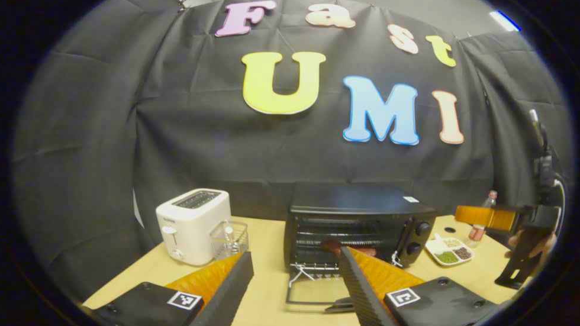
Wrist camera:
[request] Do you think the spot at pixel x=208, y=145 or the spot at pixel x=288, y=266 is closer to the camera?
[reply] The spot at pixel x=288, y=266
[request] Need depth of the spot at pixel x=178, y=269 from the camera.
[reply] About 35.4cm
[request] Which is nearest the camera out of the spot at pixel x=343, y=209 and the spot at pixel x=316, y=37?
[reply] The spot at pixel x=343, y=209
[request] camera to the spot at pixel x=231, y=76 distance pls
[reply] About 68.6cm
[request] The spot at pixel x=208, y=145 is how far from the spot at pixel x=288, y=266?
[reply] About 58.4cm
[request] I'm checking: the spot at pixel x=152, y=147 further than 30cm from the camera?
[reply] Yes
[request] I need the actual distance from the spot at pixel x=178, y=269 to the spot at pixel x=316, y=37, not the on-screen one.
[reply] About 109.6cm
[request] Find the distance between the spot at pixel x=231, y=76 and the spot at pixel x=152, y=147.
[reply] About 50.0cm
